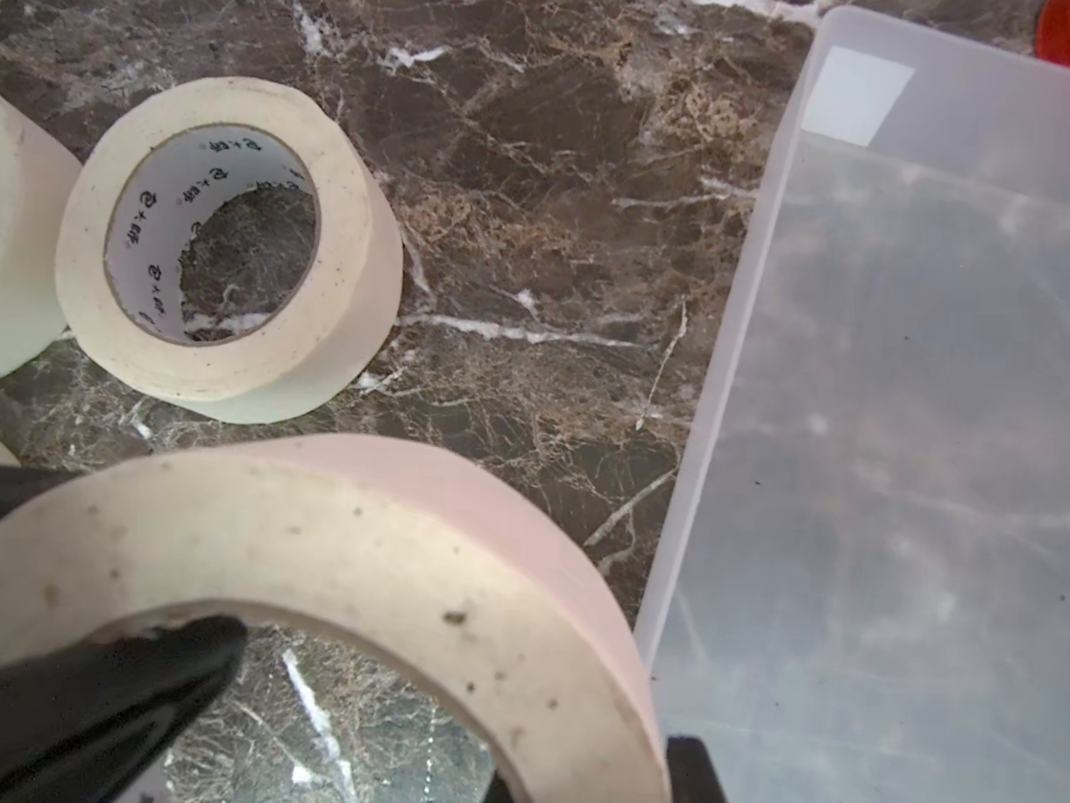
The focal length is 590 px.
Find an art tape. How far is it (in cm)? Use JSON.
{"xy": [360, 540], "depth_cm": 6.8}
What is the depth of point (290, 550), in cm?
6.9
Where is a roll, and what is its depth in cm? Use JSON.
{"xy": [220, 138], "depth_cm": 22.5}
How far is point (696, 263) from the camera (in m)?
0.240
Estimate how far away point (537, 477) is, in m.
0.230
